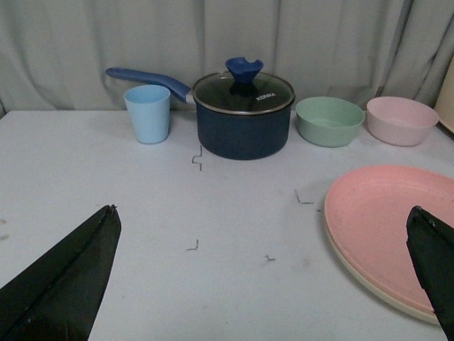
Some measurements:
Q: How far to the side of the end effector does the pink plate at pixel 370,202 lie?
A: 18.7 cm to the right
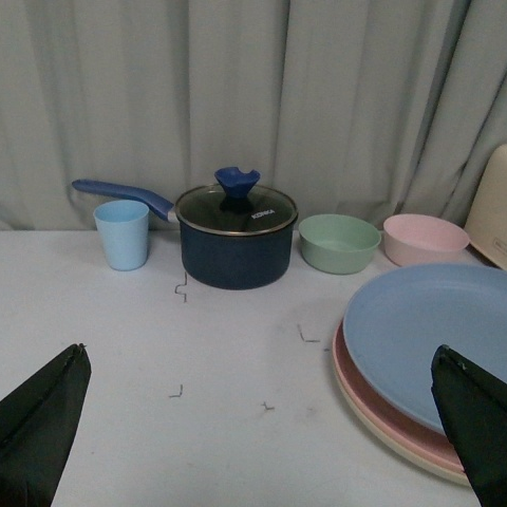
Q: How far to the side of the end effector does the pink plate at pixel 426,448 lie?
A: 15.9 cm to the right
